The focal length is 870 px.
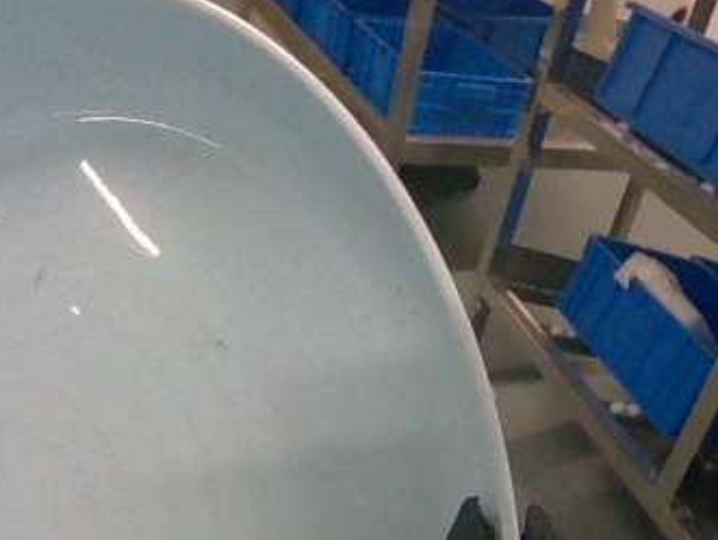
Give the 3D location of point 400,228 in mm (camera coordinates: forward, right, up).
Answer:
(101, 5, 5)

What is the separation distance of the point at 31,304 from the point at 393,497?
0.246 feet

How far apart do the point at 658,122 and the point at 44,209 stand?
4.632ft

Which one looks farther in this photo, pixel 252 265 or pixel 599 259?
pixel 599 259

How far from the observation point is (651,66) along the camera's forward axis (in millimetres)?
1456

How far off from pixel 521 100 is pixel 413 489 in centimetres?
220.8

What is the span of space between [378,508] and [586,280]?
1.66 metres

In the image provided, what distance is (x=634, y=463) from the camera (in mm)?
1384

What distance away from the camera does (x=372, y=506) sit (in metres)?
0.10

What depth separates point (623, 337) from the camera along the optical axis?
1590 millimetres

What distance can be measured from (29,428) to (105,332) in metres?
0.02

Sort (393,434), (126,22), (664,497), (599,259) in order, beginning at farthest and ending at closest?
1. (599,259)
2. (664,497)
3. (126,22)
4. (393,434)

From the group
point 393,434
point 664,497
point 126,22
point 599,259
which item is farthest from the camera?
point 599,259

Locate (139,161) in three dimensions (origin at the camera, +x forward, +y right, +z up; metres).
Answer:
(0.138, -0.034, 0.016)

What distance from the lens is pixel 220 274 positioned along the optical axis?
5.08 inches

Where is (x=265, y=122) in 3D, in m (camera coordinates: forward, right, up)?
(0.119, -0.012, 0.019)

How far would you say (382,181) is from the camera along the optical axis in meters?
0.10

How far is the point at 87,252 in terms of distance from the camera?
142 millimetres

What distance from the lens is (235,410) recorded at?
124 millimetres

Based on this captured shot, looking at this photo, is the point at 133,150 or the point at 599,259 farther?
the point at 599,259

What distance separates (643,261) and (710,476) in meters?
0.41

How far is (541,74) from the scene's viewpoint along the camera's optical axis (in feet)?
5.41

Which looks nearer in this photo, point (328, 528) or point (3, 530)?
point (328, 528)
